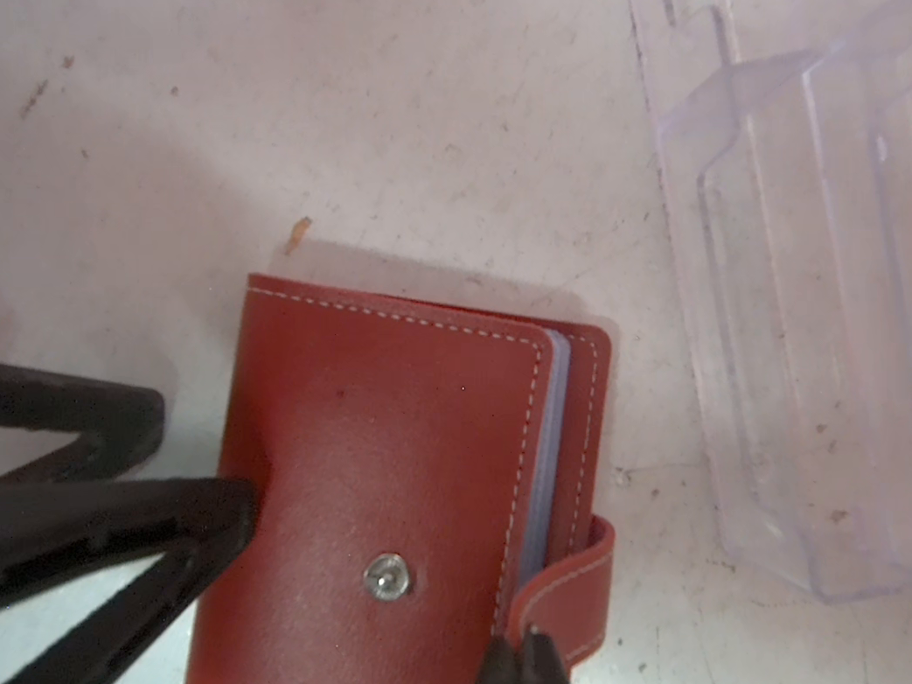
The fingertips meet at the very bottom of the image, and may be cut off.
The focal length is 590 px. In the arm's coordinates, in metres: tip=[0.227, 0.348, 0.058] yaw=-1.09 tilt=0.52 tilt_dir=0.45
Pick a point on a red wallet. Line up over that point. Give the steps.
Red wallet: at (378, 539)
Going straight down, the gripper lands at: (504, 609)
Error right in the image ~ -0.025 m
Error up in the image ~ 0.012 m
Image right, in the arm's axes = (cos(yaw), sin(yaw)) = (cos(-1.09), sin(-1.09)) = (0.462, -0.887)
Image up, in the arm's axes = (-sin(yaw), cos(yaw)) = (0.887, 0.462)
Move = error right * image right + error up * image up = -0.025 * (0.462, -0.887) + 0.012 * (0.887, 0.462) = (-0.001, 0.028) m
New position = tip + move = (0.227, 0.348) + (-0.001, 0.028) = (0.226, 0.376) m
Distance to move = sqrt((-0.001)**2 + 0.028**2) = 0.028 m
Lined up before moving (within 0.02 m)? 0.028 >= 0.02, so no
